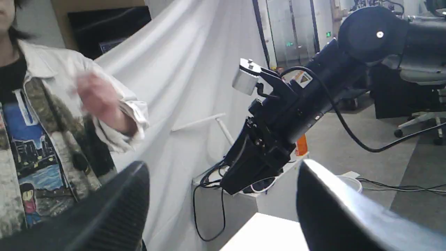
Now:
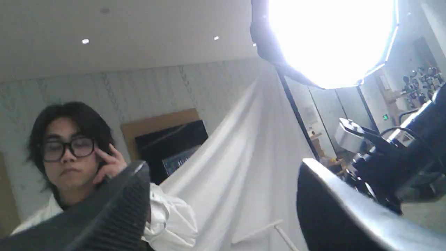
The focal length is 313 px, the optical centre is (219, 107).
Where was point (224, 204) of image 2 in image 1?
[167, 91]
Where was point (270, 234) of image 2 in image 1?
[210, 125]
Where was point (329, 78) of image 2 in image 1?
out of view
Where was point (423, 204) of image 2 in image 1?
[343, 116]
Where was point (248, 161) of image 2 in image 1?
[198, 51]
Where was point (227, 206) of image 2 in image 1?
[171, 95]
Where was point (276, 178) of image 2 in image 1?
[223, 74]
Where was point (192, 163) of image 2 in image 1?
[135, 44]
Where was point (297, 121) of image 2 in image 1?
[254, 18]
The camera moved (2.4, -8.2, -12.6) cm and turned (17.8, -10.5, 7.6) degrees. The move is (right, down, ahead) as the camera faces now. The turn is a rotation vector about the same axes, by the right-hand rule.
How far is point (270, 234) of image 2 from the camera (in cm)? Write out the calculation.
Match in image 1: (210, 125)
Lens distortion: small
Without the rotation = (210, 125) rotated by (-17.8, 10.5, -7.6) degrees = (279, 226)
Shift in x = 279 - 270 = 9 px, too small to triangulate
Depth ≈ 168.1 cm
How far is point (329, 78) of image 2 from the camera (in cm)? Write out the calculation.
Match in image 1: out of view, so can't triangulate
Depth ≈ 158.6 cm
